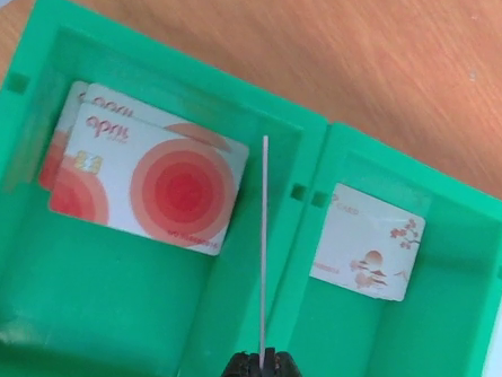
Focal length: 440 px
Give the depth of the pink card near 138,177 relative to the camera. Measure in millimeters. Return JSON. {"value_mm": 217}
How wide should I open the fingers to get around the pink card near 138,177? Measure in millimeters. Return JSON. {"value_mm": 54}
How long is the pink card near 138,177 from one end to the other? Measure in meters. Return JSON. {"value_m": 0.085}
